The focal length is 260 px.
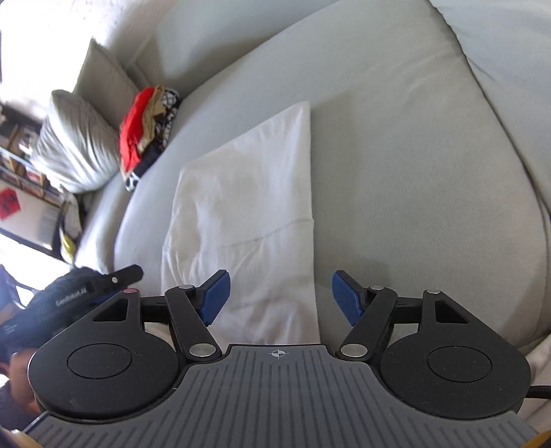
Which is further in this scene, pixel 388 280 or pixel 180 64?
pixel 180 64

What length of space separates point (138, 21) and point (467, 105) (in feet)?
3.124

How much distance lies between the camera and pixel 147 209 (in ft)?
1.790

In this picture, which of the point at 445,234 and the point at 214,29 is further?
the point at 214,29

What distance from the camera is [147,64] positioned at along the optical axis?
0.653 m

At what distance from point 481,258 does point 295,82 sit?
1.182 feet

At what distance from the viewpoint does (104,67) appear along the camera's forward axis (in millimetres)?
621

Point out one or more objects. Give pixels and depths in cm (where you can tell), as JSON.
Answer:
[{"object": "white garment", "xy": [248, 220]}, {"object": "grey sofa cushion", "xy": [396, 193], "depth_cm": 19.5}]

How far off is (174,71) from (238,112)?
414 mm

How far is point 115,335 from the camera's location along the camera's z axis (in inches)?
2.21

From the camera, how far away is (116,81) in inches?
26.30

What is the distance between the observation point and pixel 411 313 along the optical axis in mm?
82

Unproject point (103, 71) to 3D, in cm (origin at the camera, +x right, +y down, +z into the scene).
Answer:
(-62.7, -52.3, 62.5)

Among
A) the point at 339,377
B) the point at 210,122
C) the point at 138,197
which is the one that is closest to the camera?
the point at 339,377

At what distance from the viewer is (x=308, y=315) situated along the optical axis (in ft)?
0.616

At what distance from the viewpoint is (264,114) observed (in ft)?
1.279

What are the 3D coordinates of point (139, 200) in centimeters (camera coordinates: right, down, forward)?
(-37.8, -5.2, 60.7)

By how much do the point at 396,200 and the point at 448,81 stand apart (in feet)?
0.494
